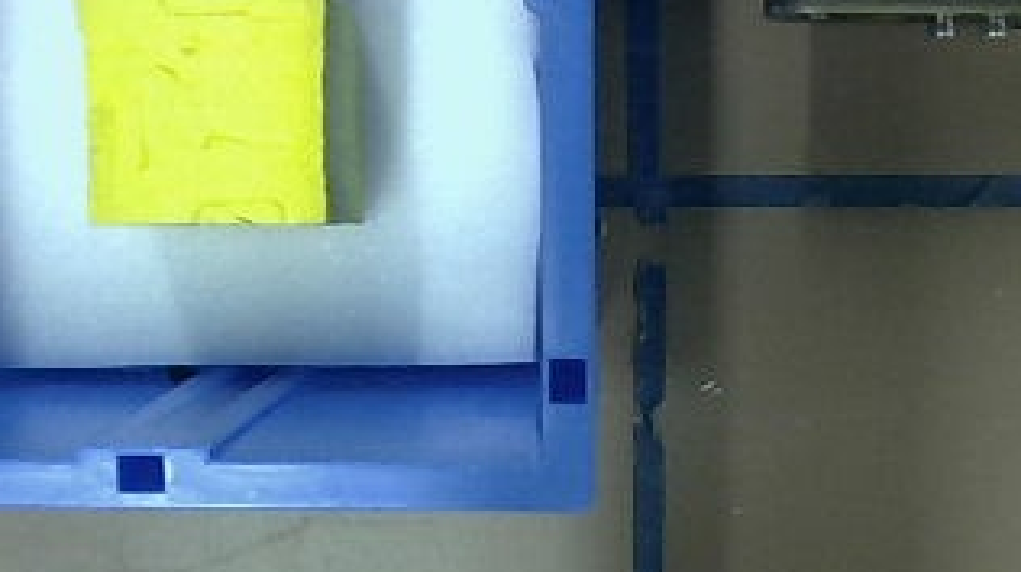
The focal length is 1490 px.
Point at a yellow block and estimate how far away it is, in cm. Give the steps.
Position in the image: (208, 72)
Edges: (90, 105), (320, 101)
Size in pixels = sqrt((320 - 90)^2 + (105 - 101)^2) = 230 px
Actual size ≈ 5.9 cm
Depth = focal length * actual size / size in pixels = 1490 * 5.9 / 230 = 38.2 cm
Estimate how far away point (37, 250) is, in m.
0.435
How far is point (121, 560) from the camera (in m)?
0.472
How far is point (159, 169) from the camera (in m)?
0.389
